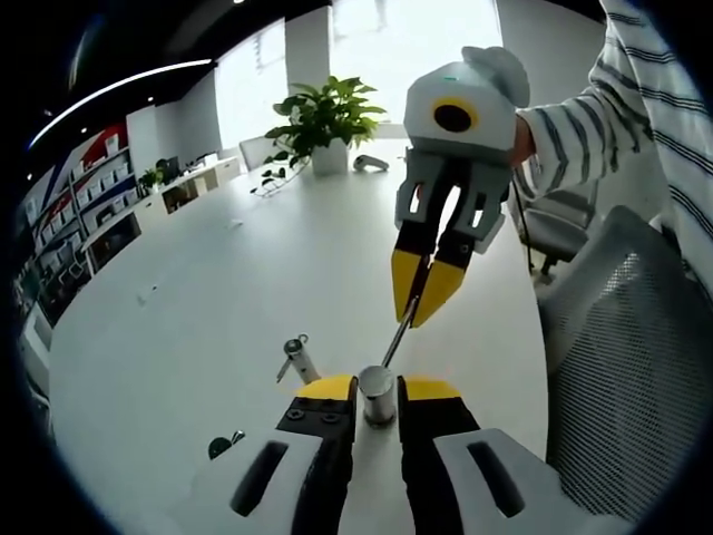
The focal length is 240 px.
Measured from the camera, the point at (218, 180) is 237.5 centimeters away.
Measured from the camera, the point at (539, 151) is 16.6 centimeters away.
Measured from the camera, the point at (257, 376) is 18.6 centimeters away.
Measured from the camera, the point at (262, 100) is 237.1 centimeters away.
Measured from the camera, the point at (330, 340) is 22.1 centimeters away.
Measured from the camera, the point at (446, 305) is 25.0 centimeters away.
